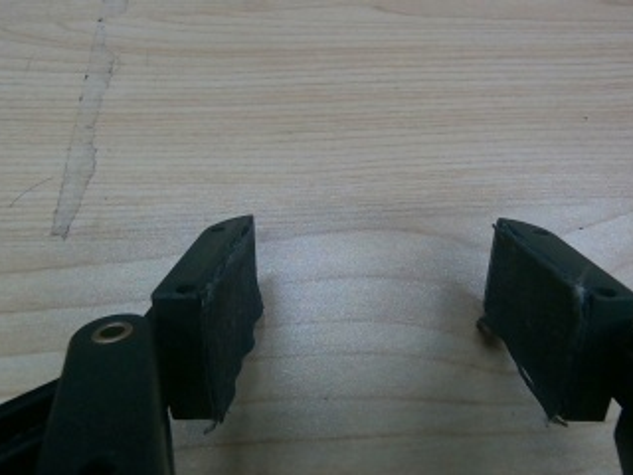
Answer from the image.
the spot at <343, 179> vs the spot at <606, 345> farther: The spot at <343, 179>
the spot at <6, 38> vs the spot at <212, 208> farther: The spot at <6, 38>
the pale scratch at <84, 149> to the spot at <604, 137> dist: 163 millimeters
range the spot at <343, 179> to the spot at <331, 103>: 31 millimeters
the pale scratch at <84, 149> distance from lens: 136 millimeters
